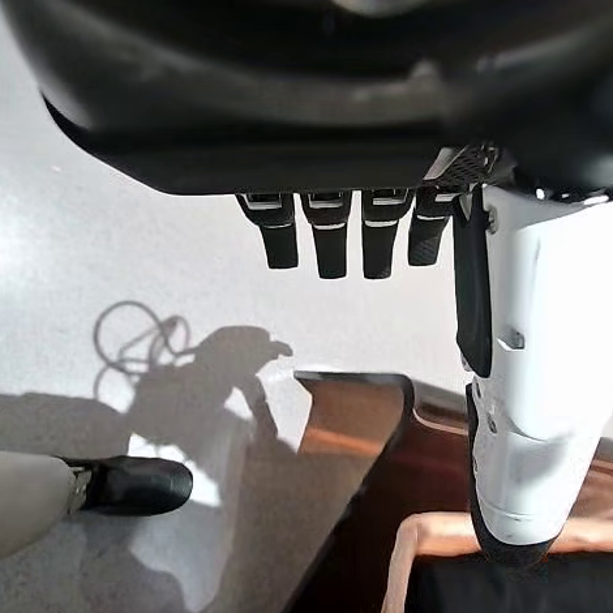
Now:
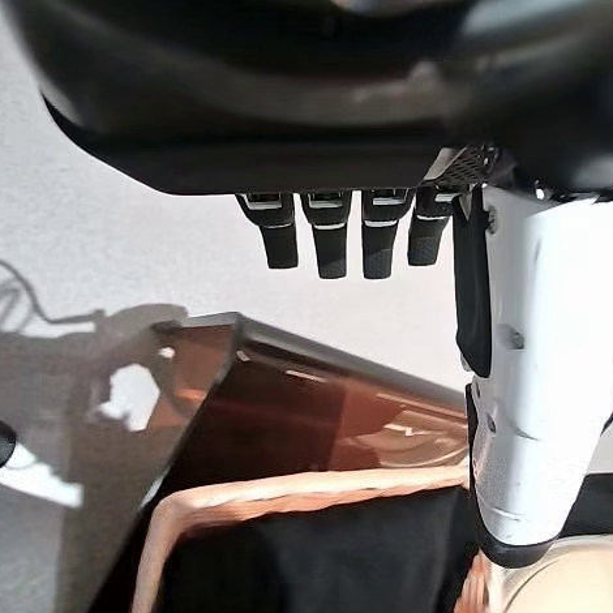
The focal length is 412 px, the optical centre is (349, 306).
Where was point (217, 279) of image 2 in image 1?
[346, 325]
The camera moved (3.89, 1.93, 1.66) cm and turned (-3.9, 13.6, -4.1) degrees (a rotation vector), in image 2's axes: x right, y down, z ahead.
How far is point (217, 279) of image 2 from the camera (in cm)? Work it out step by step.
Same point in image 1: (346, 325)
Lens distortion: small
With the camera's turn undone = (346, 325) rotated by (3.9, -13.6, 4.1) degrees = (246, 293)
Parallax in x = 246 - 217 = 29 px
Pixels from centre = 246 - 349 = -103 px
Depth = (focal length · move right - pixels from centre · move ahead) / parallax = (412 · 3.89 - (-103) · 1.66) / 29 = (1602.68 - (-170.98)) / 29 = 1773.66 / 29 = 61.2 cm
